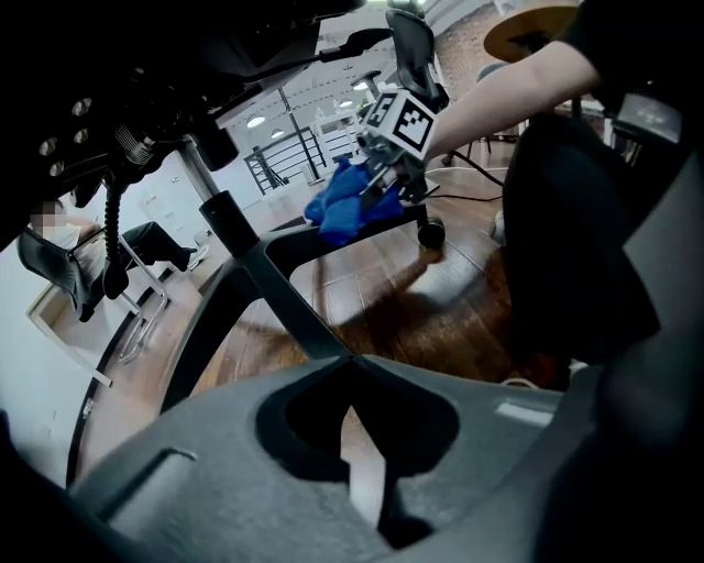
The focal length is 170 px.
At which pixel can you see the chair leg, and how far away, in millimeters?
(281,245), 229 millimeters

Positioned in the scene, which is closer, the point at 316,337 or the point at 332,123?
the point at 316,337

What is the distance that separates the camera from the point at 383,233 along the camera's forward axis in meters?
0.462

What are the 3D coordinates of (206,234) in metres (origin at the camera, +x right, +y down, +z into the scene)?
(-2.791, -0.812, 2.498)

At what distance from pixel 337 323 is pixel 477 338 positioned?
22.4cm

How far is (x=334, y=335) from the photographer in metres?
0.123

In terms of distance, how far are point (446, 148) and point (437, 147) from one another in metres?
0.024

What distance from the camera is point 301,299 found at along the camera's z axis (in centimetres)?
14.8

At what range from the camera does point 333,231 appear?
21.7 centimetres

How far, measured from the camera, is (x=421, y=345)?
0.216m

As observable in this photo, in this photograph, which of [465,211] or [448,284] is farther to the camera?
[465,211]

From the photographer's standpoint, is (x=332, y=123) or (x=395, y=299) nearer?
(x=395, y=299)

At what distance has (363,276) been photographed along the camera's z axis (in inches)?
14.07

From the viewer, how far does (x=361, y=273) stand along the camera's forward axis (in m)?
0.368

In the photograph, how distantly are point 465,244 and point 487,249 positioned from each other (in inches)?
1.95

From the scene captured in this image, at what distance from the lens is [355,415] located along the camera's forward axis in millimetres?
174

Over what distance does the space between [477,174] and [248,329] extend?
1.170m

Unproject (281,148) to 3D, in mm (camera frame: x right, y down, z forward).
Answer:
(-1532, -2728, 2841)
